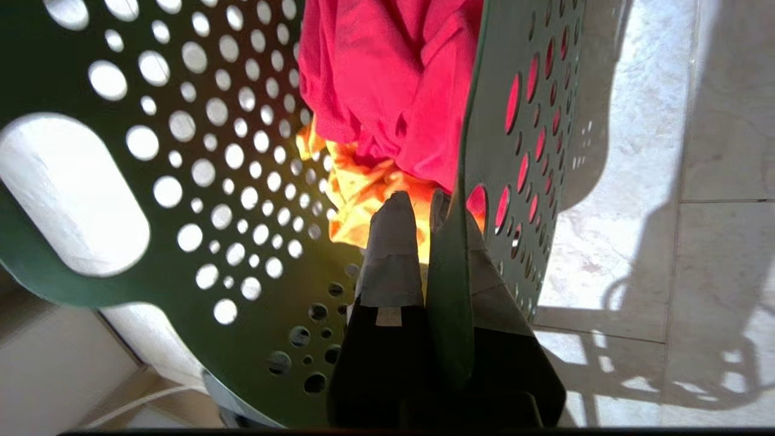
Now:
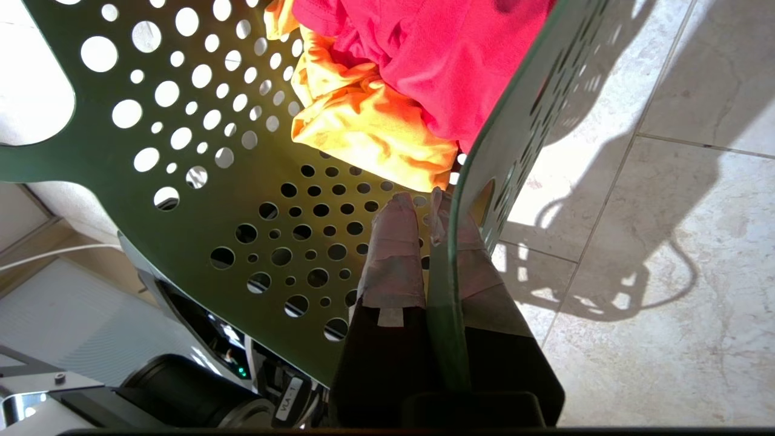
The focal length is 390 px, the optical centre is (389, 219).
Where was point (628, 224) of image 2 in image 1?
[706, 292]
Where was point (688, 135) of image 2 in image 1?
[736, 194]
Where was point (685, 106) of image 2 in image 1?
[721, 168]
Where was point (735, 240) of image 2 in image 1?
out of view
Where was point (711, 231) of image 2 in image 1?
out of view
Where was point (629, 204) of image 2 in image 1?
[700, 271]
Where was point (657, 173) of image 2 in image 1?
[718, 235]
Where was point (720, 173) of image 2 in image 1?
out of view
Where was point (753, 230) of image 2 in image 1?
out of view
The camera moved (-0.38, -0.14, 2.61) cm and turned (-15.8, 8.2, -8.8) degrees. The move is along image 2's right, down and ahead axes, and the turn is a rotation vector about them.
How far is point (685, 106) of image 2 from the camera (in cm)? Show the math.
Match in image 1: (721, 168)
Lens distortion: small
Corrected for the turn = (721, 168) rotated by (15.8, -8.2, 8.8) degrees = (661, 110)
Shift in x = 661 - 685 = -24 px
Pixels from centre = 661 - 389 = 272 px
Depth = (focal length * move right - pixels from centre * move ahead) / shift = (390 * (-0.38) - 272 * 2.61) / (-24) = (-148.2 - 709.92) / (-24) = -858.12 / (-24) = 35.8 cm
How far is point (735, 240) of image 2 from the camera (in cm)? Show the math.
Match in image 1: out of view, so can't triangulate
Depth ≈ 42.2 cm
